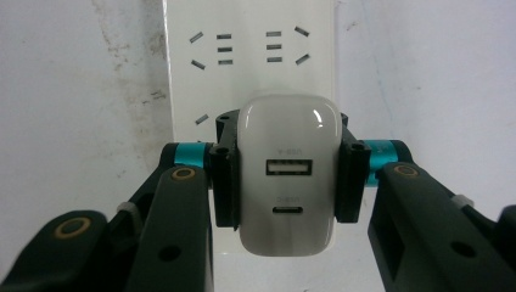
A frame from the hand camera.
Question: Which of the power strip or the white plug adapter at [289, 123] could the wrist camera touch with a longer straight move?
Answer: the power strip

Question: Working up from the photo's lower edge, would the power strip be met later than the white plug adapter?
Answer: yes

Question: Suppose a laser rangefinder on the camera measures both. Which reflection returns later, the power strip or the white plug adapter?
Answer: the power strip

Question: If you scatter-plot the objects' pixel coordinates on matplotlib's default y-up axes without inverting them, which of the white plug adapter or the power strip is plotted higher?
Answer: the white plug adapter

